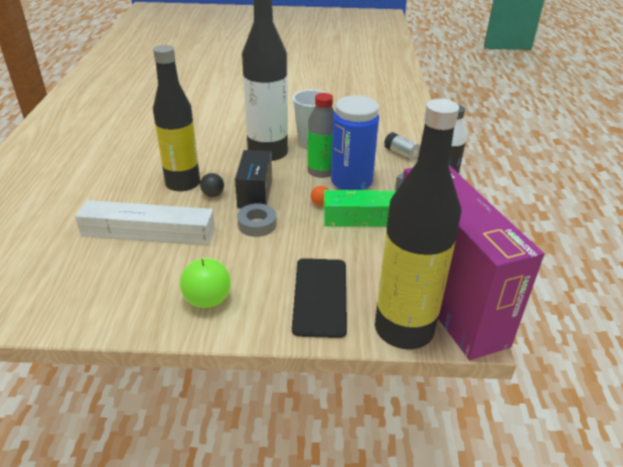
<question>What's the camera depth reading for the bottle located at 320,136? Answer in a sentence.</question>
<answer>The distance from the camera to the bottle located at 320,136 is 93.7 centimetres.</answer>
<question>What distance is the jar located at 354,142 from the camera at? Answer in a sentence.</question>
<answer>The jar located at 354,142 is at a depth of 88.9 centimetres.</answer>
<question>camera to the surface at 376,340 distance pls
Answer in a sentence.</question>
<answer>The distance between the lens and the surface at 376,340 is 69.5 centimetres.</answer>
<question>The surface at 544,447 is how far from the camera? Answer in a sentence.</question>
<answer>The camera sees the surface at 544,447 at a depth of 136.7 centimetres.</answer>
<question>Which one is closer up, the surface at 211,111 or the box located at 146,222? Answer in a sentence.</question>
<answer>Looking at the surface at 211,111 and the box located at 146,222, what sits nearer the lens is the box located at 146,222.</answer>
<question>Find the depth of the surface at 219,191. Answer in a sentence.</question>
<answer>Seen from the camera, the surface at 219,191 lies at a depth of 91.8 centimetres.</answer>
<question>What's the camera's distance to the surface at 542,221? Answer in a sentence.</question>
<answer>From the viewpoint of this photo, the surface at 542,221 is 209.5 centimetres away.</answer>
